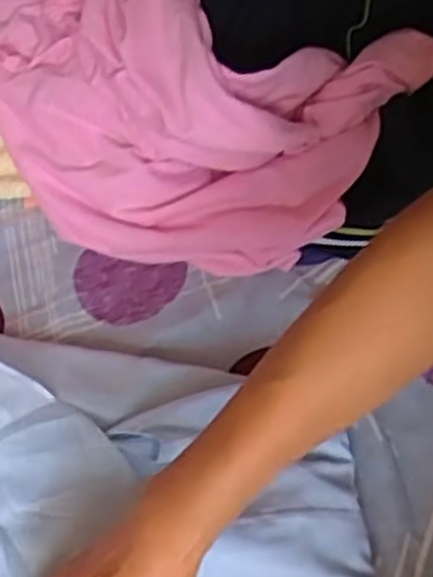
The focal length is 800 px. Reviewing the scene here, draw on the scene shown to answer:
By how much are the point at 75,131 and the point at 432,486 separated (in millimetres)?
368

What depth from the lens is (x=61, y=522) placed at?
485mm

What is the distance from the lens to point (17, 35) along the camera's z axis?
25.48 inches

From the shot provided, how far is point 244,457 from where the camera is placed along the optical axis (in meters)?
0.383

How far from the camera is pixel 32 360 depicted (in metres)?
0.551

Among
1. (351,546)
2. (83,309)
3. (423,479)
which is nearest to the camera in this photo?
(351,546)

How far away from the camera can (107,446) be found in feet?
1.691

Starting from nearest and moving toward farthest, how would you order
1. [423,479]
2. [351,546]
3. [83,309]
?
[351,546], [423,479], [83,309]

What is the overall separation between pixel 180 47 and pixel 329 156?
0.488 feet

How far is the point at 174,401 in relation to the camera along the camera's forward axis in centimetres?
52.5

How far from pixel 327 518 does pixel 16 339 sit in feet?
0.854

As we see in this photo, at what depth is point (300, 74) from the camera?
60.6cm

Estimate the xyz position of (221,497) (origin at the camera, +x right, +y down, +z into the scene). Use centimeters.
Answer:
(0.2, 10.1, 38.4)

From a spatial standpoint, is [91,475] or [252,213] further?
[252,213]

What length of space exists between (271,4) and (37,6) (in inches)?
7.60

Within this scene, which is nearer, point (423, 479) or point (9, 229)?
point (423, 479)

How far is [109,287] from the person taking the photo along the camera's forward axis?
24.63 inches

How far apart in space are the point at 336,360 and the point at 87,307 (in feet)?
0.913

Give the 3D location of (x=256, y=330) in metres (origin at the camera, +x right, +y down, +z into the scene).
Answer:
(0.029, 0.031, 0.587)

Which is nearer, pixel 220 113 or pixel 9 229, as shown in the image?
pixel 220 113

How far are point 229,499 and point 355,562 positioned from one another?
116mm

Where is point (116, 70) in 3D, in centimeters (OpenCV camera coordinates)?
(-7.3, -15.7, 57.4)

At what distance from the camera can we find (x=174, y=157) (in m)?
0.610
